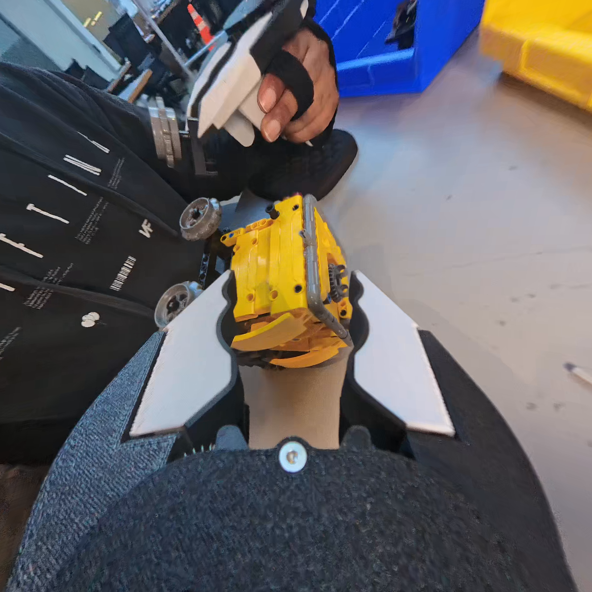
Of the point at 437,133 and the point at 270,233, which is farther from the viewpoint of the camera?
the point at 437,133

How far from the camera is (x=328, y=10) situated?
381 millimetres

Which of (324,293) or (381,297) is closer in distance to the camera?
(381,297)

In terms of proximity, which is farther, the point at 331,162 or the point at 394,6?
the point at 394,6

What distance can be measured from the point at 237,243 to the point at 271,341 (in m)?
0.083

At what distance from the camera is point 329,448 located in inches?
7.85

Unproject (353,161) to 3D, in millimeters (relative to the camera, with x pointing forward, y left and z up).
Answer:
(330, -76, 179)

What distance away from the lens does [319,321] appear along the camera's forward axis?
0.475 ft

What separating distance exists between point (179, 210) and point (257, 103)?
225 mm

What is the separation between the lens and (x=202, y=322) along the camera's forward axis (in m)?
0.094

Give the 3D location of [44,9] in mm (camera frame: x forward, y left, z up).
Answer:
(3880, 3923, 4472)

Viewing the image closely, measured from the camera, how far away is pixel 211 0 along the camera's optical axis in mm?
2594

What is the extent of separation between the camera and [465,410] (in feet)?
0.212

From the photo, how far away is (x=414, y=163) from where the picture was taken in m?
0.276

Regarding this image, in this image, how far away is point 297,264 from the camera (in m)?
0.146

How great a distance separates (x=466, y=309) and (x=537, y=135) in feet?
0.578

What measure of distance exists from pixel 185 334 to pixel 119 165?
34.6 centimetres
